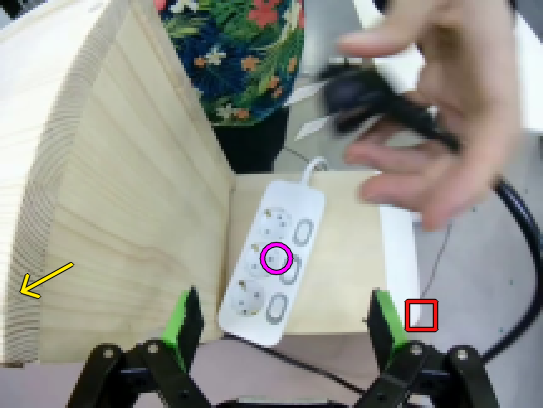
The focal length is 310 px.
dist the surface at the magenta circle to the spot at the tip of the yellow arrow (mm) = 257
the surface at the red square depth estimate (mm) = 1138
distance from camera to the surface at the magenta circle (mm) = 315
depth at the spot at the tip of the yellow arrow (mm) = 75
